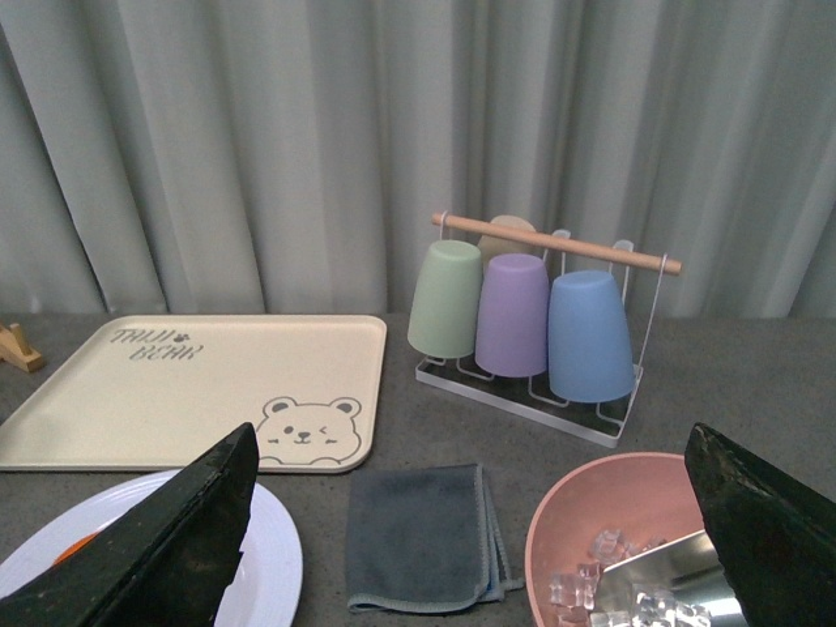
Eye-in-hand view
gap fingertips the grey cloth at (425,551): 34.5 cm
fingers-to-pink bowl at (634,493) vertical offset, tool frame: down by 22.6 cm
the plate at (263,594) horizontal side vs hand: left
wrist frame vert delta from the tool axis to the plate at (263,594): down by 27.5 cm
fingertips to the pink bowl along approach axis: 18.6 cm
